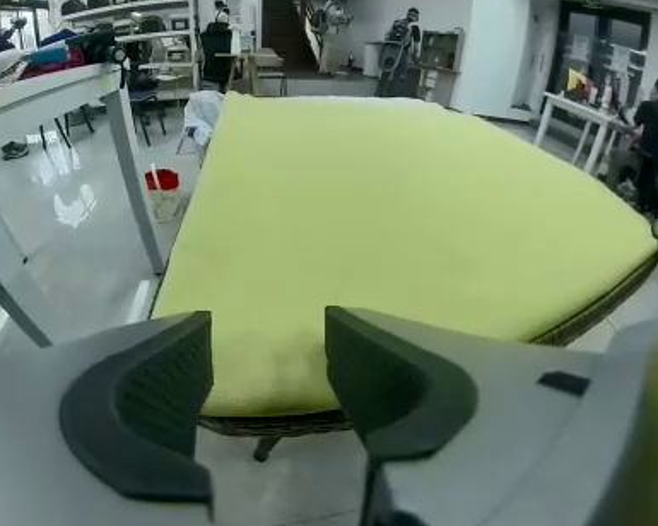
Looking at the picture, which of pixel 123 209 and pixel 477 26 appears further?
pixel 477 26

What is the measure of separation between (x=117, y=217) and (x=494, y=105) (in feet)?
17.179

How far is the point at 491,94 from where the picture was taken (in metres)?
3.417

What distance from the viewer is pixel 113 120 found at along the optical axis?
1.408 feet

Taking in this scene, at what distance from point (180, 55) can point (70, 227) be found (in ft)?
8.964

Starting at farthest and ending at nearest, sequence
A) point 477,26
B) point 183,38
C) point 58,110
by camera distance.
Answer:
point 477,26 > point 183,38 > point 58,110

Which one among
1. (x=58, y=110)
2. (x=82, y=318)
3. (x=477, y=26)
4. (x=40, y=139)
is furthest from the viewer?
(x=477, y=26)

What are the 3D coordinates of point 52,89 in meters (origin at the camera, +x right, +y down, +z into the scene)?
(-0.419, -0.240, 0.185)

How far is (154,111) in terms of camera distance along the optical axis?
2201 mm

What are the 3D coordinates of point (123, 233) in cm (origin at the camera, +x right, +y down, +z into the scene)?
(-94.7, -8.9, 96.5)

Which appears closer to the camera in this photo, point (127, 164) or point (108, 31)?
point (108, 31)

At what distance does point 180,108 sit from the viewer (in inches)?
95.23

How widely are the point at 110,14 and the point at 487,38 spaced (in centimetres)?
534.9

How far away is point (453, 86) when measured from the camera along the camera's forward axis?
3244 mm

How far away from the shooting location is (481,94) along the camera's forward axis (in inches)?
132.45

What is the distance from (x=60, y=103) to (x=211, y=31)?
3.277m

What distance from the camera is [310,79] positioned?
332.7 cm

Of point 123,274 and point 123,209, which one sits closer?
point 123,274

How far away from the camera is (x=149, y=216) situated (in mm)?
669

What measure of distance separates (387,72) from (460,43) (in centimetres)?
122.6

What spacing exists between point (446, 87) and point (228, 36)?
3.251 metres

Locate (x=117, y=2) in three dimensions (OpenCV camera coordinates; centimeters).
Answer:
(-236.1, -292.0, 127.6)

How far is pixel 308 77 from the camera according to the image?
337.9 centimetres
